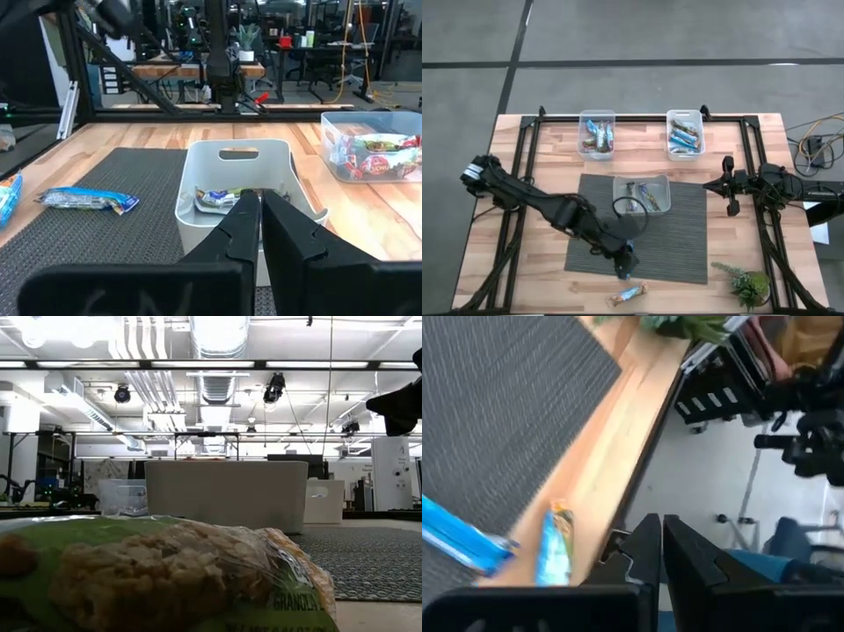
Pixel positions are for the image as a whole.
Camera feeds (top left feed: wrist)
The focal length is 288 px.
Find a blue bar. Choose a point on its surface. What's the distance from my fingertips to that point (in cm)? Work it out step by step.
Where the fingertips would meet: at (265, 206), depth ≈ 10.9 cm
Blue bar: at (87, 199), depth ≈ 38.0 cm
Ahead = object depth - fingertip depth = 38.0 - 10.9 = 27.1 cm
Right of the fingertips ≈ -21.0 cm
Down from the fingertips ≈ 3.7 cm
Straight-line distance = √(ahead² + right² + down²) = √(27.1² + (-21.0)² + 3.7²) = 34.5 cm
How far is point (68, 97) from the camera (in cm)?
69.7
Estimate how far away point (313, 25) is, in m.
3.413
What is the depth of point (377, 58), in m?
3.706
